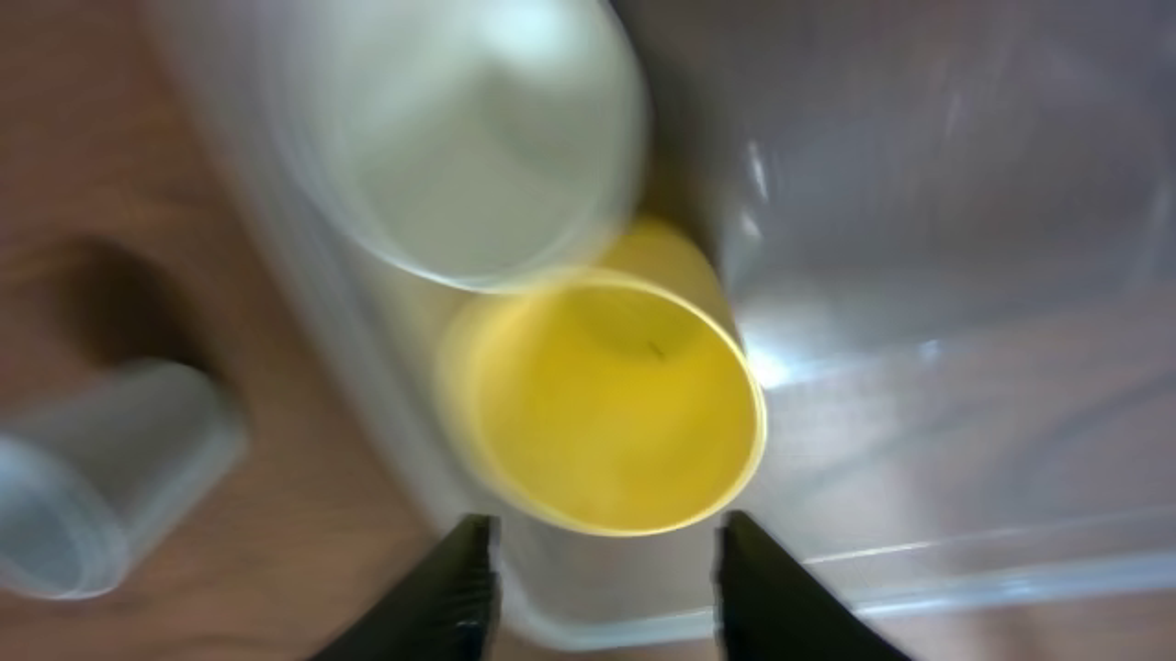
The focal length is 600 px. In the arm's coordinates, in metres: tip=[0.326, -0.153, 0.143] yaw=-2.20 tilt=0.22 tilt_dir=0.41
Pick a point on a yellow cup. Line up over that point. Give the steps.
Yellow cup: at (601, 395)
Going straight down, the gripper lands at: (660, 307)
Gap right in the picture ≈ -0.016 m
Gap up in the picture ≈ -0.021 m
Picture right, in the arm's axes = (cos(yaw), sin(yaw)) = (cos(-2.20), sin(-2.20)) = (-0.589, -0.808)
Picture up, in the arm's axes = (-sin(yaw), cos(yaw)) = (0.808, -0.589)
Move = gap right · picture right + gap up · picture up = -0.016 · (-0.589, -0.808) + (-0.021) · (0.808, -0.589) = (-0.008, 0.025) m
New position = tip + move = (0.326, -0.153) + (-0.008, 0.025) = (0.318, -0.128) m
Distance to move = √((-0.008)² + 0.025²) = 0.026 m
Lined up before moving (within 0.02 m)? 0.026 ≥ 0.02, so no
